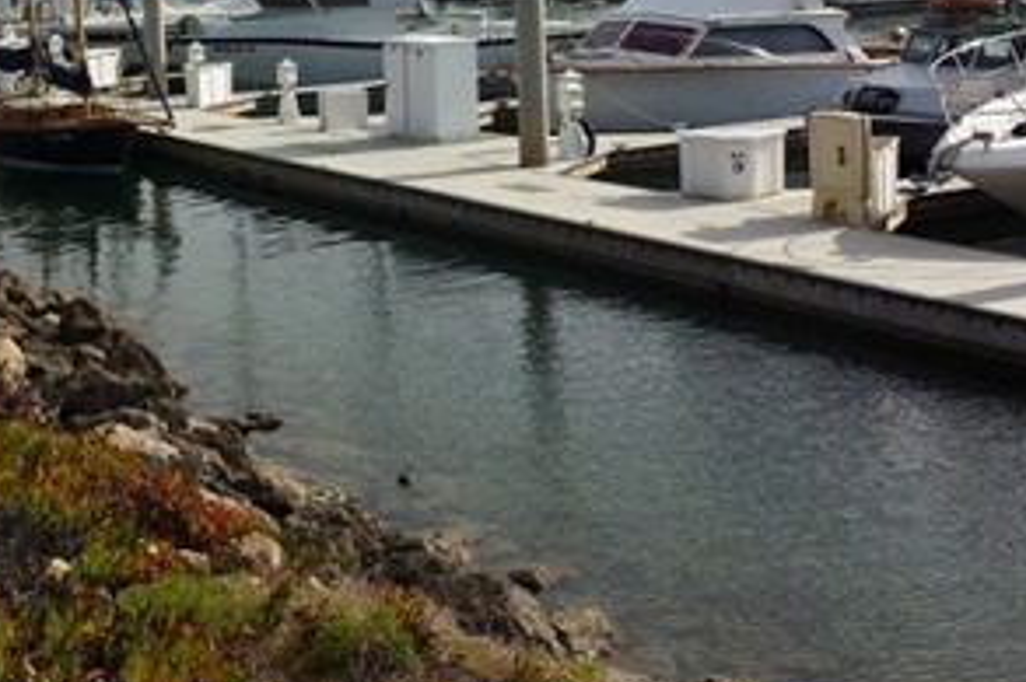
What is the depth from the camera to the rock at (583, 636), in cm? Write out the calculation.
Edge pixels: (553, 629), (615, 629)
Actual size parallel to the image plane ≈ 37.1 cm
Size in the image = 615 - 553 = 62 px
Focal length ≈ 1840 px
Distance = focal length × actual size / size in the image = 1840 × 37.1 / 62 = 1101.0 cm
